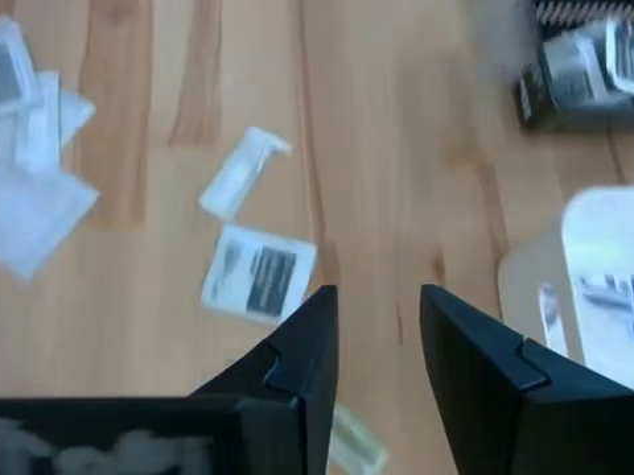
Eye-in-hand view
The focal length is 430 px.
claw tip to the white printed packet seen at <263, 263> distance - 0.151 meters
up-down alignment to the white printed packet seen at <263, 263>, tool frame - down 0.047 meters
